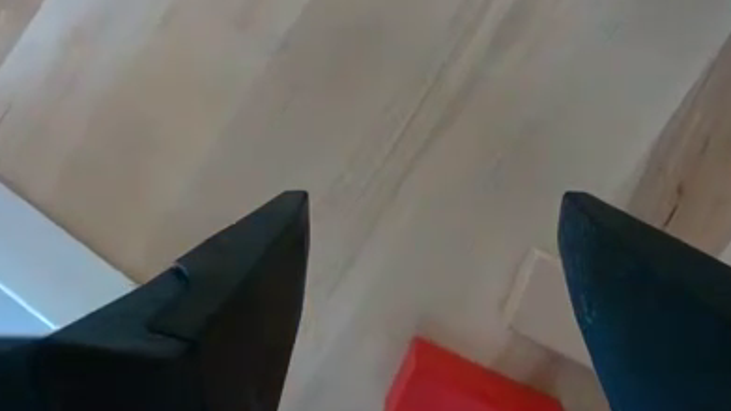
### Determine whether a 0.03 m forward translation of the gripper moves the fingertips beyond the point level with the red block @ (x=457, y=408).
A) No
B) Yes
A)

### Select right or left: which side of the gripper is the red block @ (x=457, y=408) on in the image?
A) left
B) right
B)

